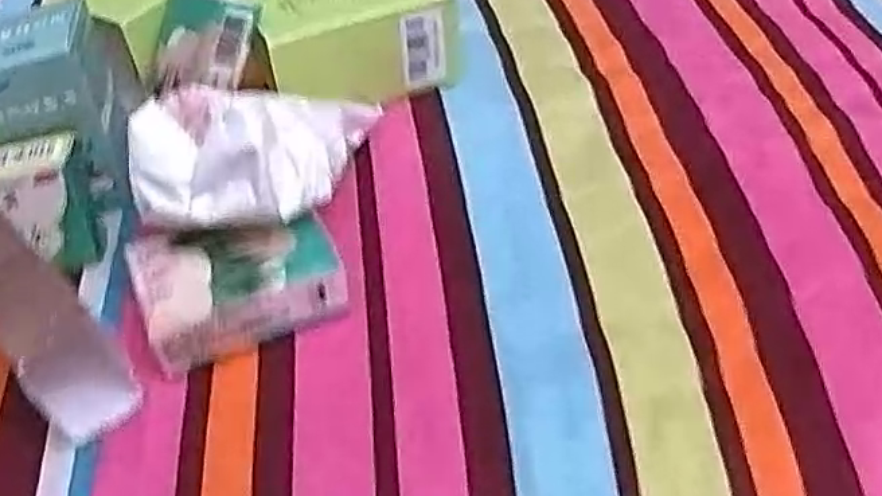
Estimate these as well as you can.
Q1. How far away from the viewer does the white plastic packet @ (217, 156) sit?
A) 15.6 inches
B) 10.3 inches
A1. B

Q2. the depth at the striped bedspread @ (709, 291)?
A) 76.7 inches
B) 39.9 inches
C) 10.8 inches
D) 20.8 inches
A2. C

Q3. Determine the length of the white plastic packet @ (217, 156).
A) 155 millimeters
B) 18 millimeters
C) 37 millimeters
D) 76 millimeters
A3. D

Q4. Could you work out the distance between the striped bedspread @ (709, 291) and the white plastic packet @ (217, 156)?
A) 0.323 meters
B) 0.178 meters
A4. B

